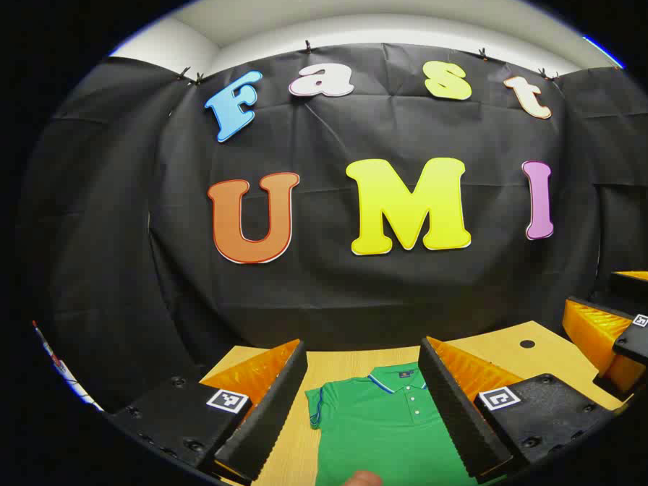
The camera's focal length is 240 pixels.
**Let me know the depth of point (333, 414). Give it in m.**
0.359 metres

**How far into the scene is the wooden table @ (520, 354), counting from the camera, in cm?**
37.7 centimetres

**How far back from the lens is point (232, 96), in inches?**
23.0 inches

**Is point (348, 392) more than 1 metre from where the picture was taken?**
no

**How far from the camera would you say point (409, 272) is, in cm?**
58.1 centimetres

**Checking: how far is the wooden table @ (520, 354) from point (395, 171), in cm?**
68.3 centimetres

